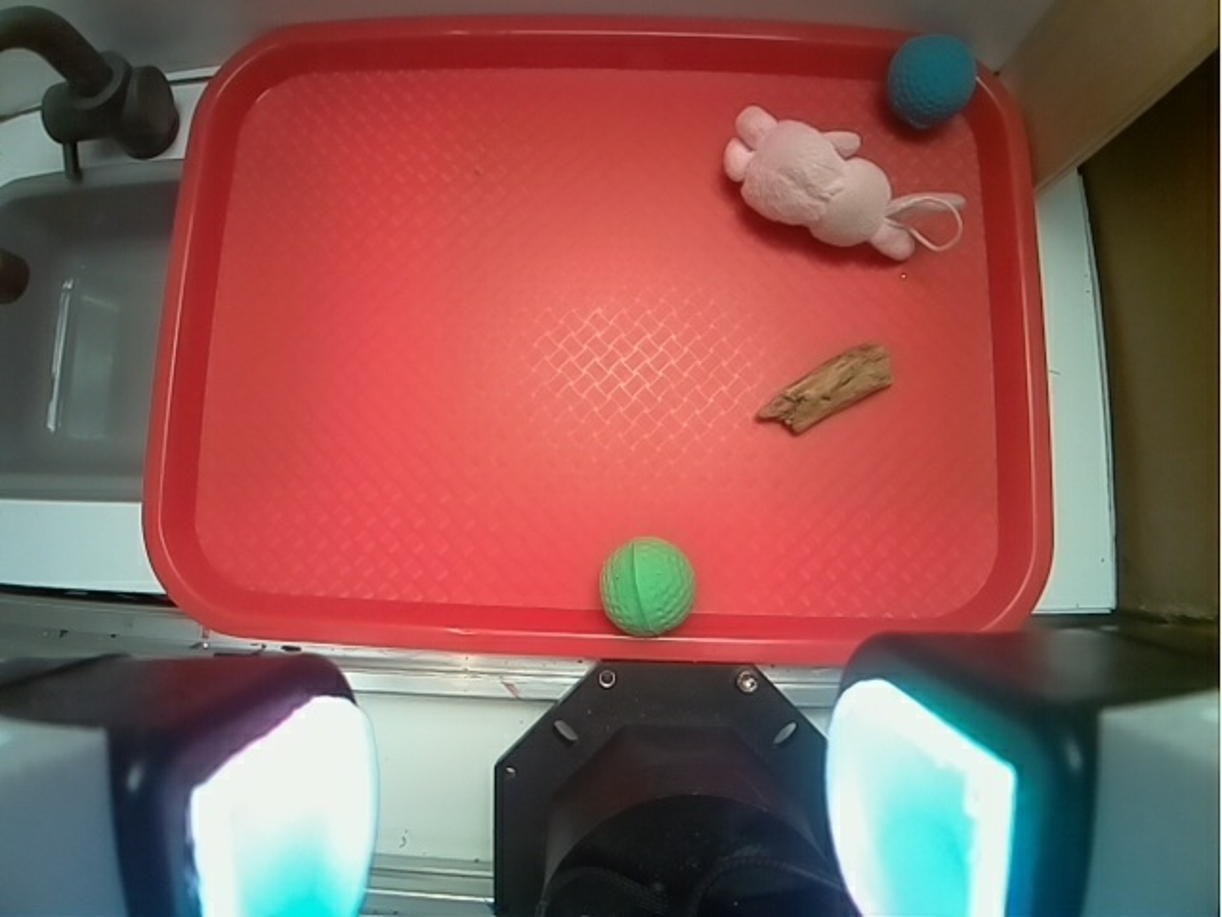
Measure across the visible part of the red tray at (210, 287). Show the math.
Actual size ≈ 41.3 cm
Edges: (164, 322), (1041, 354)
Size in the image = sqrt((1041 - 164)^2 + (354 - 322)^2) = 878 px
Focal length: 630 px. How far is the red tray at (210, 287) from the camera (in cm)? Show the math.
Depth = focal length * actual size / size in the image = 630 * 41.3 / 878 = 29.6 cm
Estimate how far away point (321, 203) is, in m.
0.306
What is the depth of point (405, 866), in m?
0.277
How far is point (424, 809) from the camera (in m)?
0.279
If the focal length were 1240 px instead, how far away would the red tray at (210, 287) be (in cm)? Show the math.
Depth = focal length * actual size / size in the image = 1240 * 41.3 / 878 = 58.3 cm
